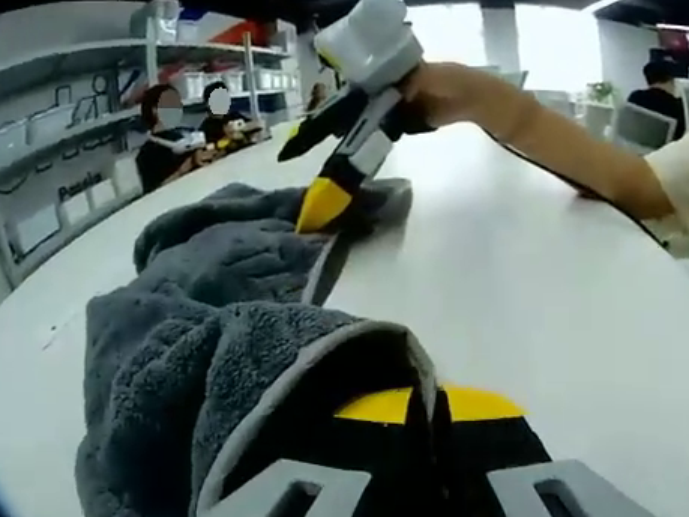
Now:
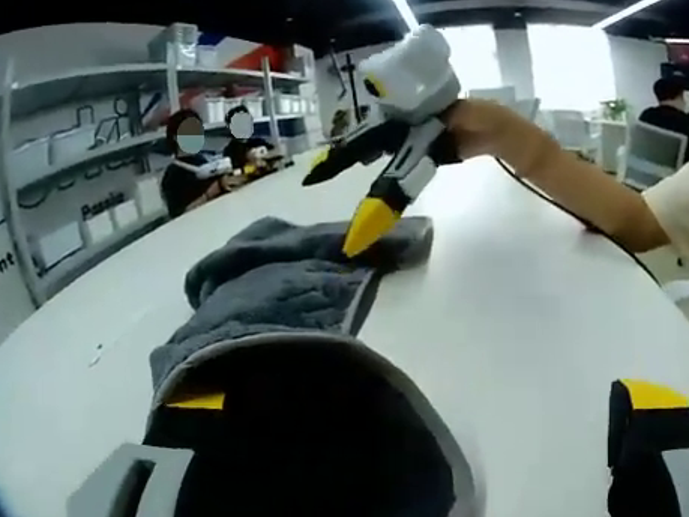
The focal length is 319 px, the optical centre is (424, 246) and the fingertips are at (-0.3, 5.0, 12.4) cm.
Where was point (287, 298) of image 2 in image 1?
[234, 261]
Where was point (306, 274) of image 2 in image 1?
[261, 234]
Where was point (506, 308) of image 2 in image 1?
[498, 276]
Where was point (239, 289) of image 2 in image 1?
[184, 251]
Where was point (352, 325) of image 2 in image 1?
[315, 293]
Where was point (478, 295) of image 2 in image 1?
[464, 260]
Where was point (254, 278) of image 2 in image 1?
[202, 239]
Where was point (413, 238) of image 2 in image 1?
[390, 195]
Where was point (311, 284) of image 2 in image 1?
[265, 245]
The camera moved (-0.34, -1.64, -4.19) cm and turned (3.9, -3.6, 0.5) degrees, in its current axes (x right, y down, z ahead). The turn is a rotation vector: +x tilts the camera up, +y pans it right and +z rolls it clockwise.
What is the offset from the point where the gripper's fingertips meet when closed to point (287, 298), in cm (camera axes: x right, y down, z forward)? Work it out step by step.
In image 1: (234, 261)
Lens distortion: too large to triangulate
Depth ~ 21.7 cm
Right of the camera ~ -10.1 cm
Down from the camera ~ 3.8 cm
From the fingertips = (right, down, depth) - fingertips = (-10.1, 3.8, 21.7) - (-0.3, 5.0, 12.4) = (-9.8, -1.2, 9.3) cm
Would the fingertips close on that exact spot? no
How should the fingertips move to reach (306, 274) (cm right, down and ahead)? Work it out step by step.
In image 1: (261, 234)
Lens distortion: too large to triangulate
Depth ~ 25.0 cm
Right of the camera ~ -9.7 cm
Down from the camera ~ 2.3 cm
From the fingertips = (right, down, depth) - fingertips = (-9.7, 2.3, 25.0) - (-0.3, 5.0, 12.4) = (-9.4, -2.7, 12.6) cm
Would the fingertips close on that exact spot? no
